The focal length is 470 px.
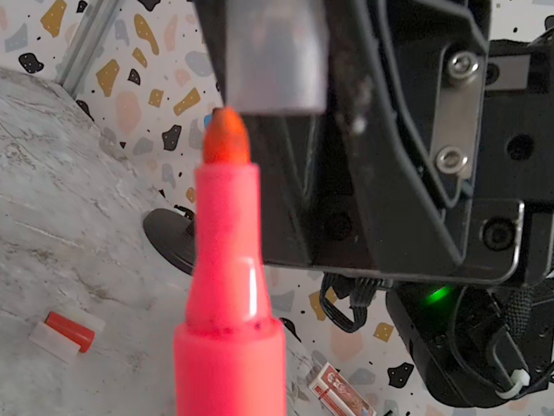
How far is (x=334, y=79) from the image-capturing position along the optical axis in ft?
0.26

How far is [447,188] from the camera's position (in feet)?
0.39

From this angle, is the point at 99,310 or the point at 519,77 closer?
the point at 519,77

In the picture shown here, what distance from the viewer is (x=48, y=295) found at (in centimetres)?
38.6

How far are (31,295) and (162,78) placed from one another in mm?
490

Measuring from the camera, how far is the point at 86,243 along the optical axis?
1.592 feet

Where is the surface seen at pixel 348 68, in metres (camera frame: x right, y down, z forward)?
(0.010, -0.019, 0.077)

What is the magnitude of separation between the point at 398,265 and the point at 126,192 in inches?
22.83

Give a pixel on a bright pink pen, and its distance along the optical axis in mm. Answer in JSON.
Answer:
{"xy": [229, 415], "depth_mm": 55}

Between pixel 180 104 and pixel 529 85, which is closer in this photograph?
pixel 529 85

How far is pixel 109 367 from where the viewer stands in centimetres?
36.9

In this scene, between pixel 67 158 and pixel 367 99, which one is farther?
pixel 67 158

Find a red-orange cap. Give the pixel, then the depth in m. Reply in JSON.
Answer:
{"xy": [70, 332], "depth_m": 0.350}

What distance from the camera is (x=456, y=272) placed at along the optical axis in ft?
0.41

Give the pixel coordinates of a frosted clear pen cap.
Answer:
(277, 27)

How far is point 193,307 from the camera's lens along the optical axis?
5.8cm

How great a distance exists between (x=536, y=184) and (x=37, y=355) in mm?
333

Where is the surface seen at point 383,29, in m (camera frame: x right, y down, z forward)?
(0.016, -0.025, 0.082)

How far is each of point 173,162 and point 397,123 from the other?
0.73 metres

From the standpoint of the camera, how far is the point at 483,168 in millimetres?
135
